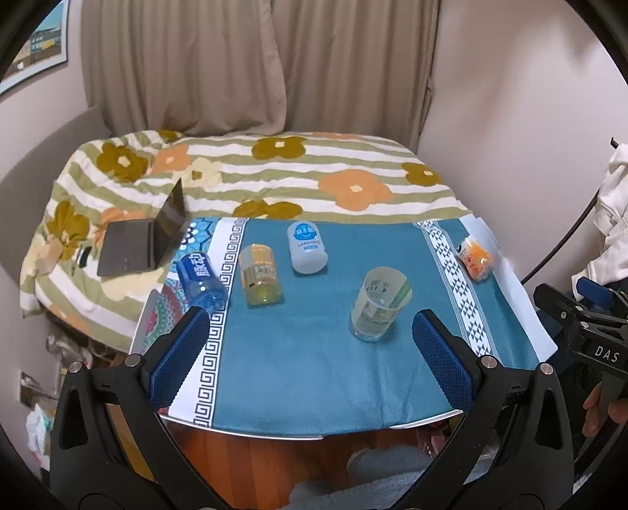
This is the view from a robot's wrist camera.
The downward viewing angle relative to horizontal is 48°.
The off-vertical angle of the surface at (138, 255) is 74°.
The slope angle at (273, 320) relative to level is 0°.
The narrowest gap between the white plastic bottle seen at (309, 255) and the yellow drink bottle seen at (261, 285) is 3.0 centimetres.
